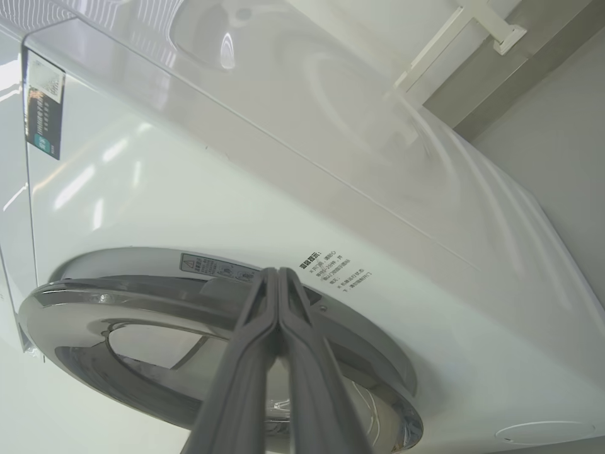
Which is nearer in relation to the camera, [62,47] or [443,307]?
[62,47]

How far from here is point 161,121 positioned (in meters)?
0.15

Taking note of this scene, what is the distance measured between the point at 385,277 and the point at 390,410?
108 mm

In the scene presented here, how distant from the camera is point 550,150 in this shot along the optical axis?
28.16 inches

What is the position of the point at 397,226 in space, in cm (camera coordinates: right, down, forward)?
(6.5, 0.0, 22.3)

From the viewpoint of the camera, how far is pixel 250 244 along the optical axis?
0.646 ft

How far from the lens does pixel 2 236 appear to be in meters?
0.24

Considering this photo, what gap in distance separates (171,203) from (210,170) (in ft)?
0.13

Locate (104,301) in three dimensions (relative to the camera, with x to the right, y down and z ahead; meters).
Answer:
(-0.133, 0.051, 0.193)

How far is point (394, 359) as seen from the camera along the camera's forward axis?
0.796ft

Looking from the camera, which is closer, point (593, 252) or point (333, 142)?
point (333, 142)

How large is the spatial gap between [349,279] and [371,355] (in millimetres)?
60

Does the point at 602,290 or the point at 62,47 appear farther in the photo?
the point at 602,290

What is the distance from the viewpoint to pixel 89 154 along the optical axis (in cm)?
16.4

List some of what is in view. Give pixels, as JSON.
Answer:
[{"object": "washing machine door", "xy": [74, 353]}]

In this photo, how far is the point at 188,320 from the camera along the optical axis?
0.626 ft

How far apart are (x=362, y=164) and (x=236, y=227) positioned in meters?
0.12

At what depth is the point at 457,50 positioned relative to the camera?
0.81m
